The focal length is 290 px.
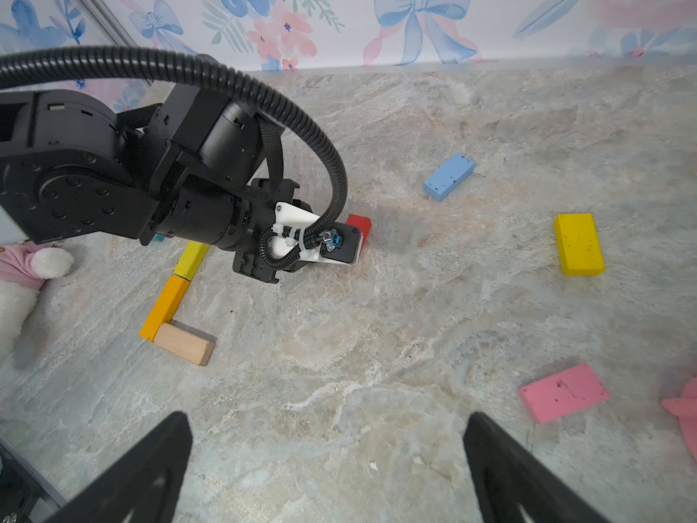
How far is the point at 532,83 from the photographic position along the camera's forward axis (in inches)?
17.10

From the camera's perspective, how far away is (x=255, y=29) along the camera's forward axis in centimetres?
55.8

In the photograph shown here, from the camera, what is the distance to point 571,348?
0.30 meters

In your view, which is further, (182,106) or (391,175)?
(391,175)

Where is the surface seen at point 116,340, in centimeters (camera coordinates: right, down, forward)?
(-34.6, 11.0, 41.4)

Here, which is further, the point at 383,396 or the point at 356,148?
the point at 356,148

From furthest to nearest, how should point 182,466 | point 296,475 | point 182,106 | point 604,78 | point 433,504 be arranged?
point 604,78
point 296,475
point 433,504
point 182,106
point 182,466

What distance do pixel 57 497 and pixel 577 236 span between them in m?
0.67

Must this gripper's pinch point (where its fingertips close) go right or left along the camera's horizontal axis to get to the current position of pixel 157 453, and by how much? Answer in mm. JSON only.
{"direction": "left", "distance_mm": 45}

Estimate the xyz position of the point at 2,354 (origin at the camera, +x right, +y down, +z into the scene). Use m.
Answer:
(-0.510, 0.128, 0.398)

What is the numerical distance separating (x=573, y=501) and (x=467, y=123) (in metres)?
0.45

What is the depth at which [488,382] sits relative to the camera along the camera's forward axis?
0.30 m

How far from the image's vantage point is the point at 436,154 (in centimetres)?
42.2

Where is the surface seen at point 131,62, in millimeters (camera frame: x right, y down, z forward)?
(-81, -69, 103)

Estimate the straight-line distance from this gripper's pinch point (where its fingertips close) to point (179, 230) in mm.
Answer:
191

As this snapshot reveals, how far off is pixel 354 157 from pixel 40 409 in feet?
1.89

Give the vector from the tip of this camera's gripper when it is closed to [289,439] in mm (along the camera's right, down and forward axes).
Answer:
(-60, 129, 218)

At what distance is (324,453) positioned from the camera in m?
0.30

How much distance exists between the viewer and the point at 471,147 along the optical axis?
41.5cm

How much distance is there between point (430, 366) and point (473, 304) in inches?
3.14

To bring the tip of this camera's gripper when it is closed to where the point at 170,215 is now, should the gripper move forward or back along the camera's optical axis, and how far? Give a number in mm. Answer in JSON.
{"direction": "forward", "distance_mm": 108}

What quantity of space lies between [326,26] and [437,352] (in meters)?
0.53

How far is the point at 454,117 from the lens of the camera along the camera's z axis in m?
0.44

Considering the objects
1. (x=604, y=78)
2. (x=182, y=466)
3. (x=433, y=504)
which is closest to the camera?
(x=182, y=466)

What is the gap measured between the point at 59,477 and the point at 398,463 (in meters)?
0.43

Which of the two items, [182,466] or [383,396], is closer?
[182,466]

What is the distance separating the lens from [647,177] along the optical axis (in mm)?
348
